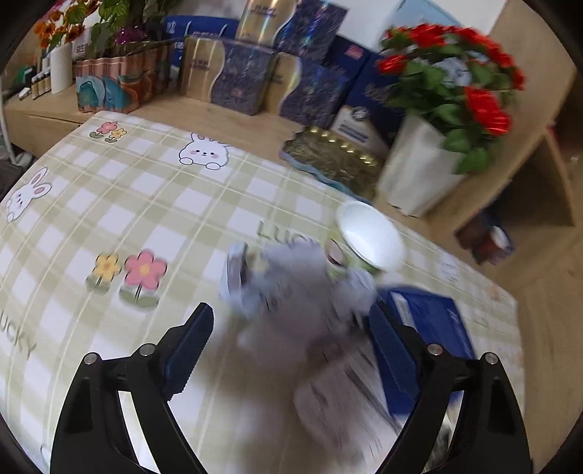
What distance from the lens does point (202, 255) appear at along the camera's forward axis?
202 mm

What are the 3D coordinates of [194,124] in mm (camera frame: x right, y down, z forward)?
(-190, -234, 375)

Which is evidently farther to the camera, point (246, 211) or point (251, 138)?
point (251, 138)

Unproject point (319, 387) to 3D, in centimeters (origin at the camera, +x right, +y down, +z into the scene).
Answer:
(2.3, 11.6, 15.1)

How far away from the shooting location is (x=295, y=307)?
0.495 feet

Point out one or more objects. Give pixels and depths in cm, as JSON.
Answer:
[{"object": "green paper bowl", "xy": [370, 237], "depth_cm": 22.6}, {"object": "blue coffee bag", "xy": [434, 325], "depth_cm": 18.0}, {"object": "blurred crumpled grey wrapper", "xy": [295, 291], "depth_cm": 14.9}, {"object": "gold tray", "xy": [331, 160], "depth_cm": 45.2}]

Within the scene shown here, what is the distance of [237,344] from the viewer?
16.7cm

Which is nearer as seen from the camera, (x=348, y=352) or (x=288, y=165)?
(x=348, y=352)

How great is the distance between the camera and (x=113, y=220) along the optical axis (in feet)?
0.59

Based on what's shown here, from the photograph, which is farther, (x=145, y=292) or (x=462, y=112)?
(x=462, y=112)

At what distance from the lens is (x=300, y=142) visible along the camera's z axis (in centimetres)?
44.5

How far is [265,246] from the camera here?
23.3 centimetres

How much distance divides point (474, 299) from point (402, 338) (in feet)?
1.43

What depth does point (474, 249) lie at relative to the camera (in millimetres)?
491

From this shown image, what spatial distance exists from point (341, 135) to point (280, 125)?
0.18m

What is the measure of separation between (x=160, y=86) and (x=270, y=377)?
0.65 m

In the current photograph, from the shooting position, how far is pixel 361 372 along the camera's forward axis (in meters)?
0.16

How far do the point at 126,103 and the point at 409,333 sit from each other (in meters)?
0.58
